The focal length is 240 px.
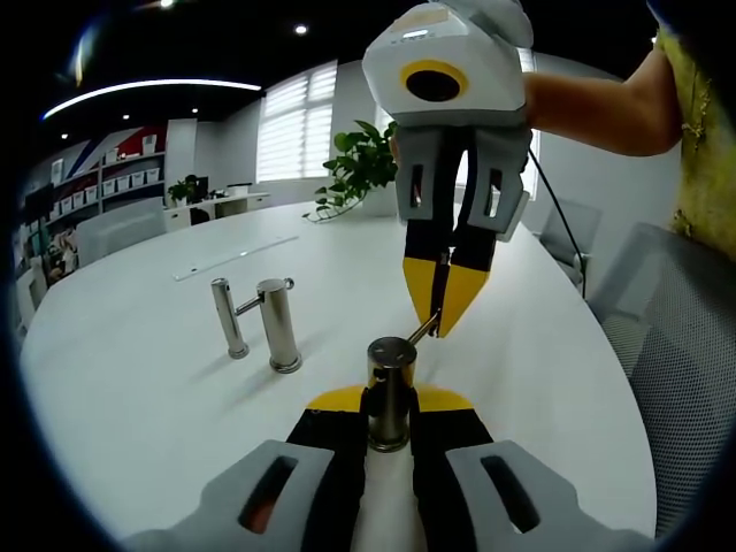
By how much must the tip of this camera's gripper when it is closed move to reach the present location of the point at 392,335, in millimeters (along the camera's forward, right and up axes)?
(93, 4, 11)

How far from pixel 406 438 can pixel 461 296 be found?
0.085 metres

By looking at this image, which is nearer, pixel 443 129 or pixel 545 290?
pixel 443 129

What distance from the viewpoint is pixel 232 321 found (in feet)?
0.504

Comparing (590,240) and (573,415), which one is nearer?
(573,415)

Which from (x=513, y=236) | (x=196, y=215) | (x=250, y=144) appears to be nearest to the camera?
(x=513, y=236)

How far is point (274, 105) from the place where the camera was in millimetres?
2939

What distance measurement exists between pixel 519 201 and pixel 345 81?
3356 mm

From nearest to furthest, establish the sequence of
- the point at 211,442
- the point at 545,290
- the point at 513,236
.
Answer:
the point at 211,442 → the point at 545,290 → the point at 513,236

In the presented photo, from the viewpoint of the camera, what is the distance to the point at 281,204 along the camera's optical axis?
338.1 cm

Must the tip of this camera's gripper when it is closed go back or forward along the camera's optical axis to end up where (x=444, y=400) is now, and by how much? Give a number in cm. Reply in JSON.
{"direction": "back", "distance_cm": 2.8}

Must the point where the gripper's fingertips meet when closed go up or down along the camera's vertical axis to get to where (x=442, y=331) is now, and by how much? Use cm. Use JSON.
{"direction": "up", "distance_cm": 2.9}

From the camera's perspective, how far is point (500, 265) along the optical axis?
0.412m

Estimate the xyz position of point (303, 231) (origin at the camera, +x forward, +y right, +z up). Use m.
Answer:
(0.579, -0.204, 0.123)

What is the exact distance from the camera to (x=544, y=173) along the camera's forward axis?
174.9 cm

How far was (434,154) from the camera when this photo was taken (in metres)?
0.126

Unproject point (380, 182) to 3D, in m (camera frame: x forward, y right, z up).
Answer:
(0.748, -0.014, 0.321)

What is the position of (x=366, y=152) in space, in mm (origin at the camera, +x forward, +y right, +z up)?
(738, -61, 433)

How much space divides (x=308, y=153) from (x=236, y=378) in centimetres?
348.2

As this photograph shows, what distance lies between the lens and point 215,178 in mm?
4016

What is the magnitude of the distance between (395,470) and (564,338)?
21.4cm

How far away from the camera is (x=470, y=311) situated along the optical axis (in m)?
0.254

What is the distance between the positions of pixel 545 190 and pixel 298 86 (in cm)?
362.5

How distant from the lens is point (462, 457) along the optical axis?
0.169 ft

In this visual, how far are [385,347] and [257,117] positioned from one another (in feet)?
15.569

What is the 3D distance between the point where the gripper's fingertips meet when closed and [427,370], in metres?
0.061

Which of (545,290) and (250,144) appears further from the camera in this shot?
(250,144)
